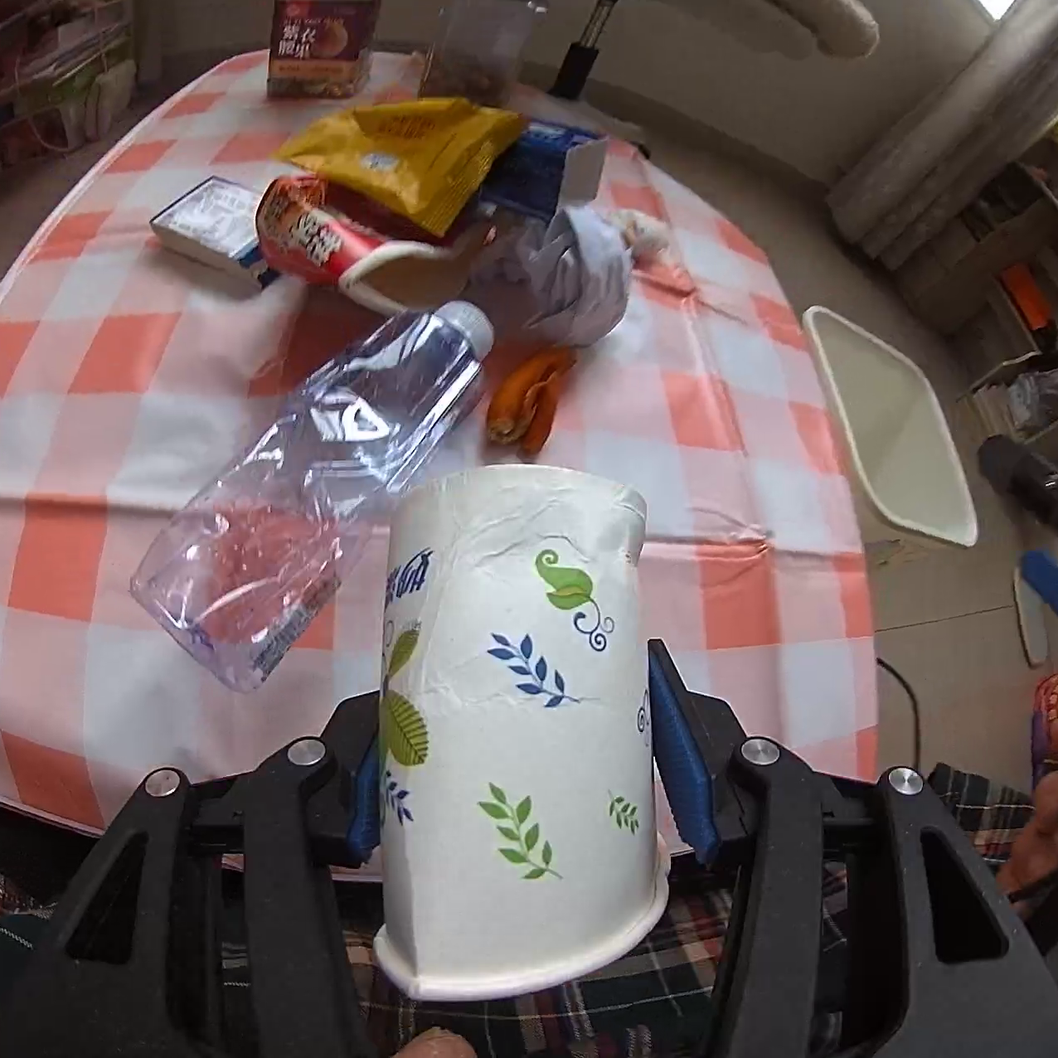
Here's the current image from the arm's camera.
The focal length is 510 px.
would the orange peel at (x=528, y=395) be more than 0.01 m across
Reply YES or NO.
YES.
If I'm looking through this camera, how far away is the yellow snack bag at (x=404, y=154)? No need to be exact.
Its depth is about 21 cm.
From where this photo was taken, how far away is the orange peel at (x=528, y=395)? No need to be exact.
About 24 cm.
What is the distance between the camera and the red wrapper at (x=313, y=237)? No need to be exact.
Close to 17 cm.
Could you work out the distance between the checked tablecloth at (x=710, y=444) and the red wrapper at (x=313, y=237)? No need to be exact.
Best guess: 24 cm.
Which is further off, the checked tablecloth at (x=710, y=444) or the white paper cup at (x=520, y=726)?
The checked tablecloth is more distant.
